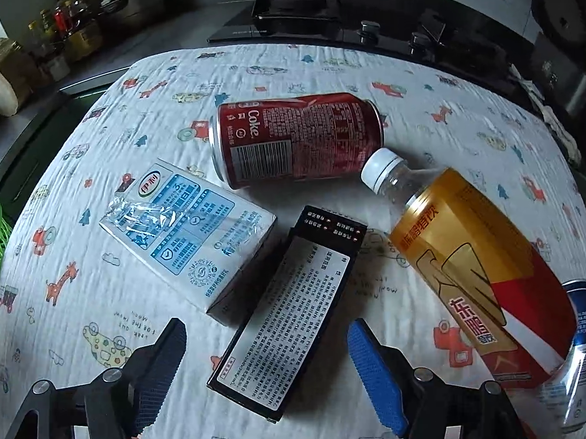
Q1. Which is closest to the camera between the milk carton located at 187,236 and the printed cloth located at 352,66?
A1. milk carton

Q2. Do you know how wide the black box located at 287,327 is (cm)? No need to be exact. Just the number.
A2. 4

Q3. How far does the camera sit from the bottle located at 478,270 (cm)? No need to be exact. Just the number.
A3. 10

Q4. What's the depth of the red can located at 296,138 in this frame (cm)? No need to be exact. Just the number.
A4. 15

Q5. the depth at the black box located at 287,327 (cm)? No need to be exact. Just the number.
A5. 14

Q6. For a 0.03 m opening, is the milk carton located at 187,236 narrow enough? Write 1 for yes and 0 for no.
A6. 0

